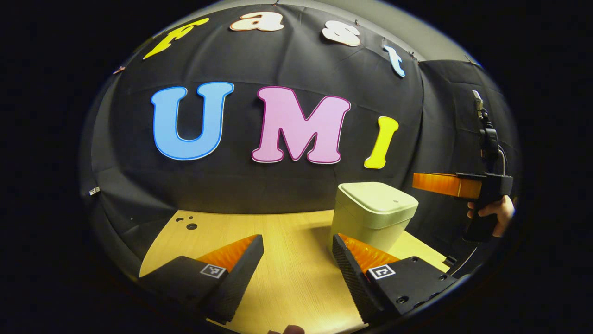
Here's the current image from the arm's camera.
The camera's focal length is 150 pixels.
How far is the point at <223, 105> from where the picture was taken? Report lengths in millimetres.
389
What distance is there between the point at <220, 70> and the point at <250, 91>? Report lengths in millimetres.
151
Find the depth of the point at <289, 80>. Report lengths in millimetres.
417
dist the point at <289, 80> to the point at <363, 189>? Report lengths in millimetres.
466
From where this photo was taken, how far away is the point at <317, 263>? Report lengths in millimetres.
405
